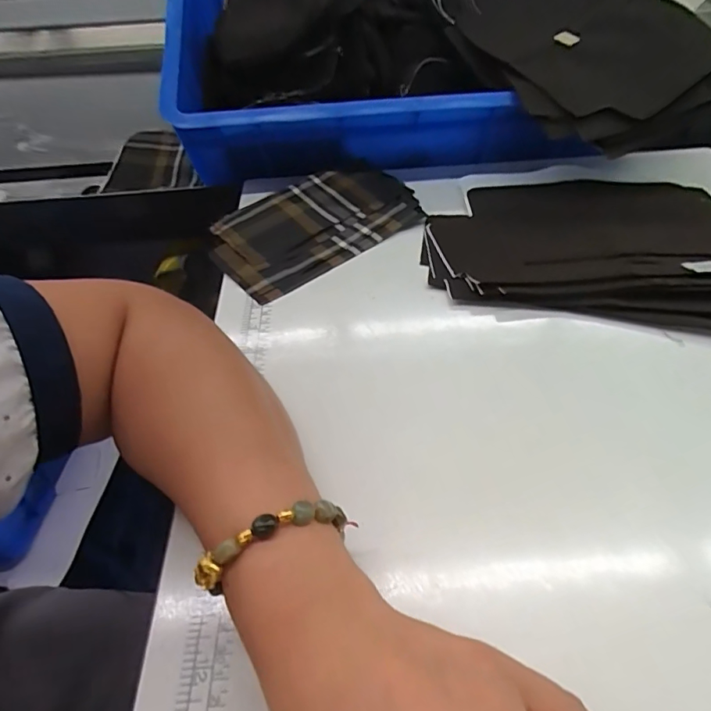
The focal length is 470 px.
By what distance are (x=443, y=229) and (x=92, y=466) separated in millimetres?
582

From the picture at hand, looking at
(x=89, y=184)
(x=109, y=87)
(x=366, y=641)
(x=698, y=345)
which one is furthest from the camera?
(x=109, y=87)

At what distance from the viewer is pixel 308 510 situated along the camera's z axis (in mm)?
216

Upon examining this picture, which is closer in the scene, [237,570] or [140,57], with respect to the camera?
[237,570]

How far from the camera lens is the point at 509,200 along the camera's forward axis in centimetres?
47.5

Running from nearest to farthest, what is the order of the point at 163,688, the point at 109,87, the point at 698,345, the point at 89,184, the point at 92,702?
the point at 163,688, the point at 92,702, the point at 698,345, the point at 89,184, the point at 109,87

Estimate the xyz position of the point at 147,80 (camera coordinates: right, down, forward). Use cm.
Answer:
(-34.0, -44.9, 77.3)

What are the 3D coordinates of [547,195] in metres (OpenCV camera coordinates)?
(0.193, -0.161, 0.478)

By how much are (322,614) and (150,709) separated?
0.104 m

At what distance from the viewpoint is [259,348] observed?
14.60 inches

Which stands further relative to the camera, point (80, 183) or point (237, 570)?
point (80, 183)

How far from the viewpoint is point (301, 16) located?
1.588 feet

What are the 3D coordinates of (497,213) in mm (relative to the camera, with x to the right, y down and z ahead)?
(139, -139, 464)

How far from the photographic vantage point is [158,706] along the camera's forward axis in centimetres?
21.7

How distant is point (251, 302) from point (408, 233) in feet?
0.543

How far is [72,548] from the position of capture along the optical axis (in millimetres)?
657

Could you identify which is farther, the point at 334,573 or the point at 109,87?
the point at 109,87

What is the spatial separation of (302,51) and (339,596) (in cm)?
55.2

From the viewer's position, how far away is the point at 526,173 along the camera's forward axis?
1.671 feet

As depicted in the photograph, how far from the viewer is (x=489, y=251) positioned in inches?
16.63

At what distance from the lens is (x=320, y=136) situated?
0.522 metres

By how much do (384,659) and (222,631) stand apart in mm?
100

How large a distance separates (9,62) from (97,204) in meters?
0.500
